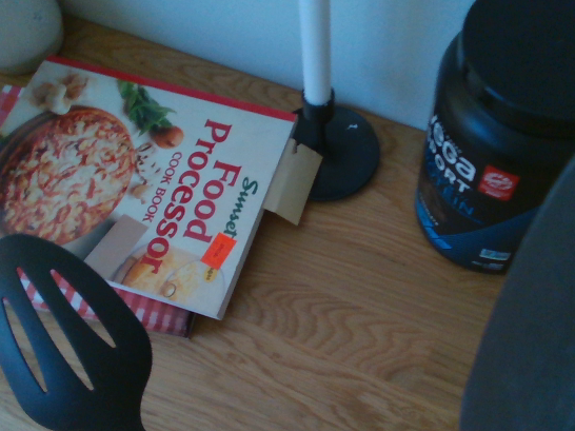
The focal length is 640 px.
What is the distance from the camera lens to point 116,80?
626mm

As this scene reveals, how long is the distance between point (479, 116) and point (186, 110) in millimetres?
309

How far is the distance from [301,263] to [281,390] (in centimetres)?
11.0

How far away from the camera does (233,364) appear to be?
528 mm

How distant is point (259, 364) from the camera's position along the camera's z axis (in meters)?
0.527

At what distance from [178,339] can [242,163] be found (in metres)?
0.163

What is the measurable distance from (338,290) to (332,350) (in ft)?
0.171

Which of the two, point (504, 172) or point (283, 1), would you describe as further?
point (283, 1)

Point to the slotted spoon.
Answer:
(63, 356)

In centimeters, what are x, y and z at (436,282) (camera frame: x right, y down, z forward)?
(12.7, 5.7, 54.5)

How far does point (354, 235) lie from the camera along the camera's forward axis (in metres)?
0.568

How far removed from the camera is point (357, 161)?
1.930ft

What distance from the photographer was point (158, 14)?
0.628 m

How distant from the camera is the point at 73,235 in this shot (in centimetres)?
55.6

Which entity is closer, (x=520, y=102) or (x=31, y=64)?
(x=520, y=102)

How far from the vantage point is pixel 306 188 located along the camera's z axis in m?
0.576

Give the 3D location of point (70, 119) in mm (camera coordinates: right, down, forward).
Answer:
(-208, -92, 612)

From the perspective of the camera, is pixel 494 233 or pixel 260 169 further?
pixel 260 169
